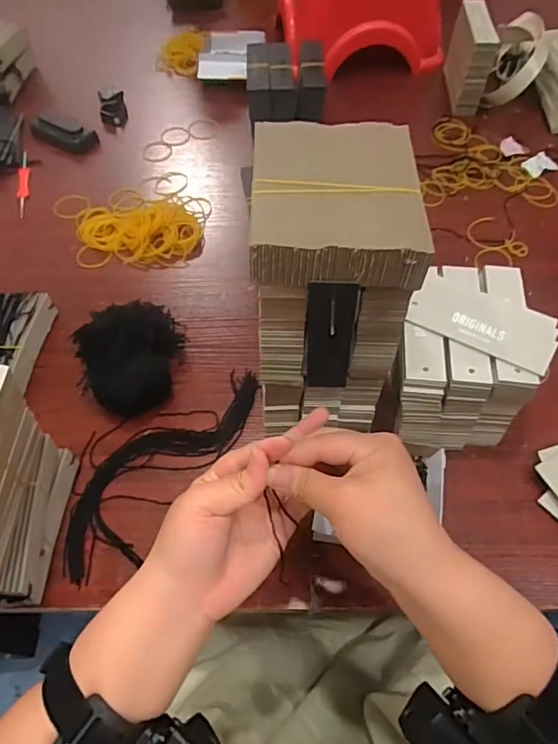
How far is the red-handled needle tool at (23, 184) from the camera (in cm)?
72.1
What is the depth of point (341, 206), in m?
0.33
